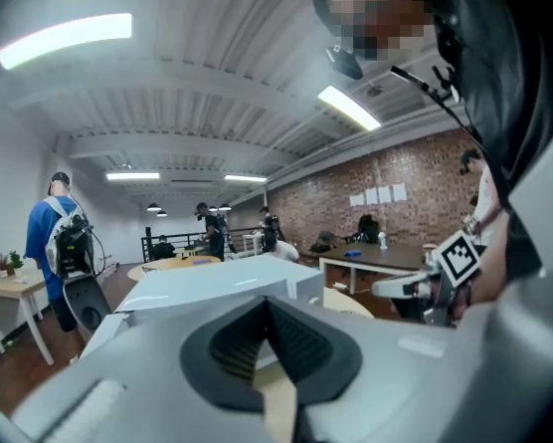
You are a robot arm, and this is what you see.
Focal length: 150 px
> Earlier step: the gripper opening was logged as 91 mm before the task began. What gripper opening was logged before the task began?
The gripper opening was logged as 91 mm.
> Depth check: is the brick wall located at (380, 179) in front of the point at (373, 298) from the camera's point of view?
No.
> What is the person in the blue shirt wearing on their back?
A mostly white and grey backpack is on the person's back.
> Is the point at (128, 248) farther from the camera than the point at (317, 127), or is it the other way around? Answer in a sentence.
The point at (128, 248) sits farther back.
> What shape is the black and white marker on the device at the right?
The marker is square.
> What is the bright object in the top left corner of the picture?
It is a ceiling light.
